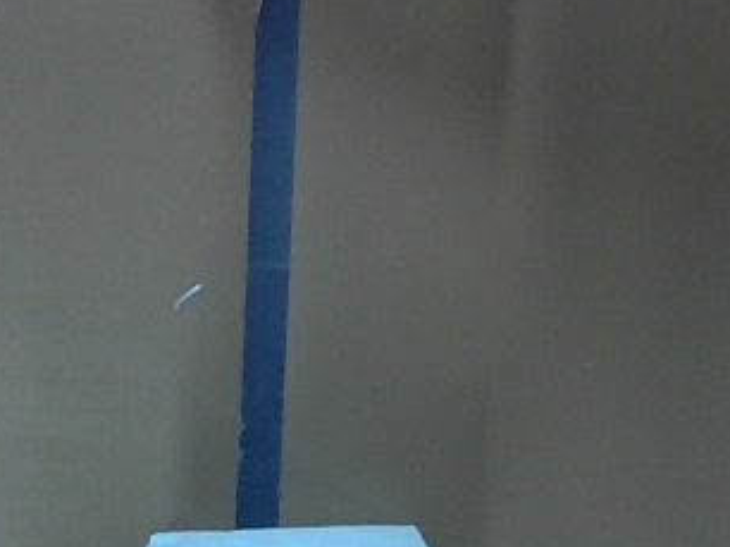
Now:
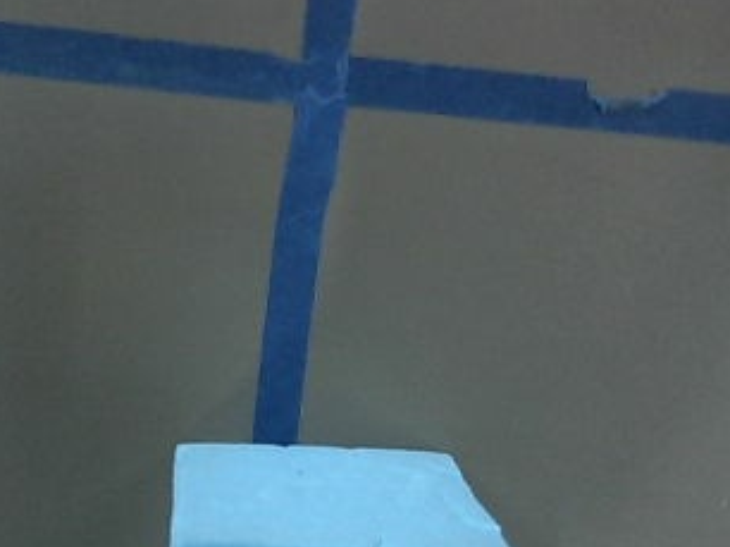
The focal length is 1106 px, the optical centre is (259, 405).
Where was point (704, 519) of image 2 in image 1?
out of view
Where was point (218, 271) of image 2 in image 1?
out of view
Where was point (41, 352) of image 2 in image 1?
out of view
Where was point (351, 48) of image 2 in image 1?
out of view
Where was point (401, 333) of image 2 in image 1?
out of view
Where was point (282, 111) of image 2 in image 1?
out of view
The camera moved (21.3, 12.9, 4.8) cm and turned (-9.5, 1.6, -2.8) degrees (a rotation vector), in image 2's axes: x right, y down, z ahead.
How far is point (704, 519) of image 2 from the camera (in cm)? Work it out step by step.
Match in image 1: out of view, so can't triangulate
Depth ≈ 25.3 cm
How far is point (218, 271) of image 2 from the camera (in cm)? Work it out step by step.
Match in image 1: out of view, so can't triangulate
Depth ≈ 23.5 cm
